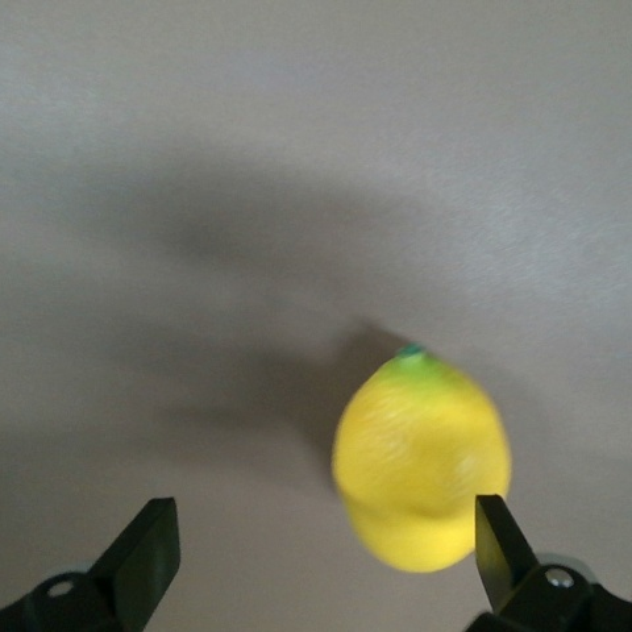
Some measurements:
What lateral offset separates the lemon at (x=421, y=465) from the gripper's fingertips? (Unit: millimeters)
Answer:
Something like 30 mm to the right.
